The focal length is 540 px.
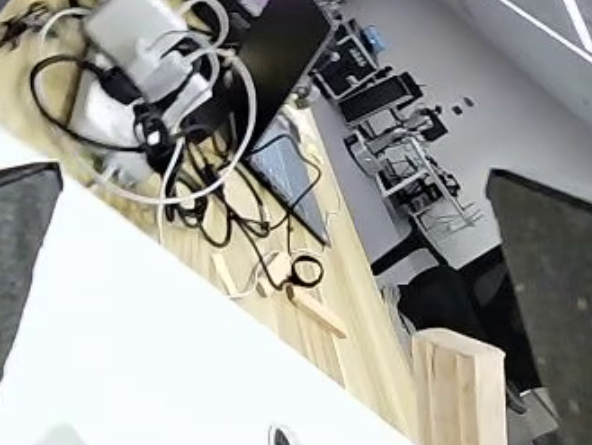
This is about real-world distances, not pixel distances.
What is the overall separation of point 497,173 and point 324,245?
2.740ft

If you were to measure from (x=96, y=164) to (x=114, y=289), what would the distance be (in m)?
0.12

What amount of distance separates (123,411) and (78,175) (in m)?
0.19

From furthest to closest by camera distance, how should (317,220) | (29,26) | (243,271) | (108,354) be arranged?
(317,220) > (243,271) > (29,26) > (108,354)

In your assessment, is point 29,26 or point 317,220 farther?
point 317,220

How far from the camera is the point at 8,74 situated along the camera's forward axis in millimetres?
425

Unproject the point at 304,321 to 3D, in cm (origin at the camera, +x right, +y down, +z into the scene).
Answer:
(1.0, 11.9, 68.4)

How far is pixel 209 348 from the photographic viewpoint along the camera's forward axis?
1.495ft

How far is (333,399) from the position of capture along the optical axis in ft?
2.01

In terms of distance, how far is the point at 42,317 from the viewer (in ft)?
1.06

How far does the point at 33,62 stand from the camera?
46.2 cm

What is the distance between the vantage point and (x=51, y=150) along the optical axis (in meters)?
0.42

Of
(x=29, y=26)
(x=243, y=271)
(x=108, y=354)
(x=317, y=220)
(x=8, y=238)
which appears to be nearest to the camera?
(x=8, y=238)

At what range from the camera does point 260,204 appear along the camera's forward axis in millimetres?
769

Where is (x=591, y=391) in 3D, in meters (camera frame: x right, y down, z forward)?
(0.037, 0.021, 0.073)

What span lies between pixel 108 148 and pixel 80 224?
0.08 m

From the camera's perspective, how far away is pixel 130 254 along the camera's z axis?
429 millimetres

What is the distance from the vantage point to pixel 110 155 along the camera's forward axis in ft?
1.50

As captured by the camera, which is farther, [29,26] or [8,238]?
[29,26]

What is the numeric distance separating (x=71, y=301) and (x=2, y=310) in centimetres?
29.4

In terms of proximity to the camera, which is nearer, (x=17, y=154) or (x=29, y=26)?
(x=17, y=154)

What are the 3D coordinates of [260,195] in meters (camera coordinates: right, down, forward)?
(-0.053, -0.041, 0.791)

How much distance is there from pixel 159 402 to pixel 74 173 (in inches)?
7.42
